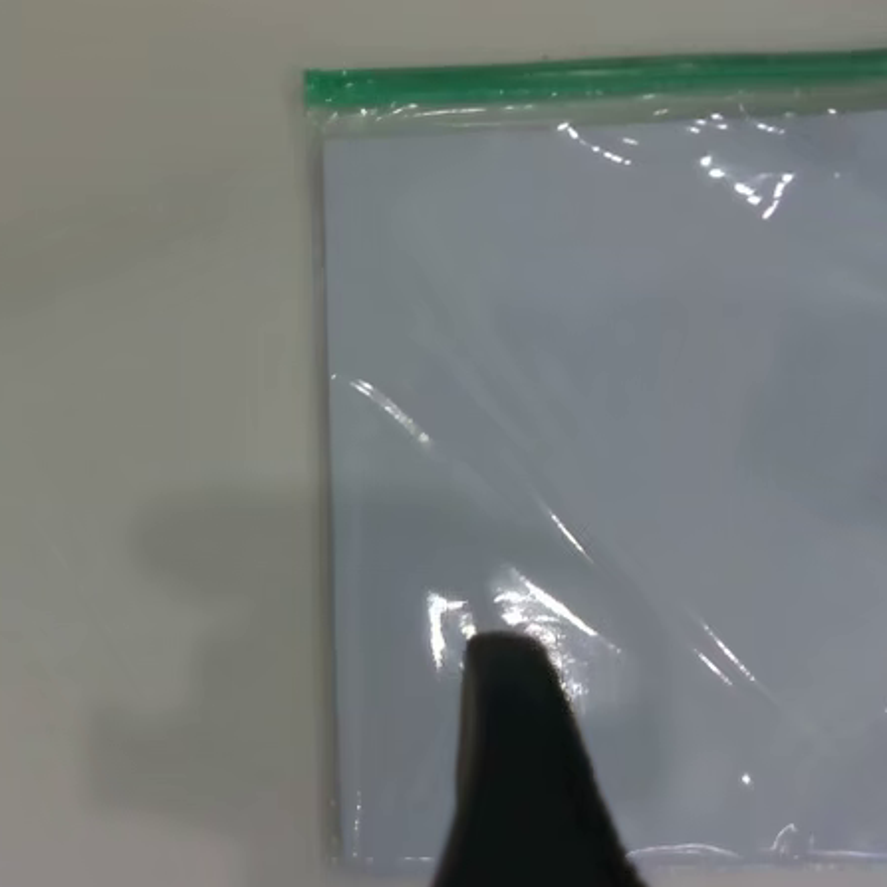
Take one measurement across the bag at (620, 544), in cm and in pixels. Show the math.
Real size ≈ 23.4 cm
Opposite edges: (606, 61), (630, 844)
Apparent size = √((630 - 606)² + (844 - 61)²) = 783 px
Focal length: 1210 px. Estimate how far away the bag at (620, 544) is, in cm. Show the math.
Distance from the camera = focal length × real size / apparent size = 1210 × 23.4 / 783 = 36.2 cm
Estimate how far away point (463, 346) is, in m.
0.369
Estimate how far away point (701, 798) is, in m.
0.349
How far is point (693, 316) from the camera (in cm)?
36.7
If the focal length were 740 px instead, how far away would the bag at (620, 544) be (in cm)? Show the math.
Distance from the camera = focal length × real size / apparent size = 740 × 23.4 / 783 = 22.1 cm
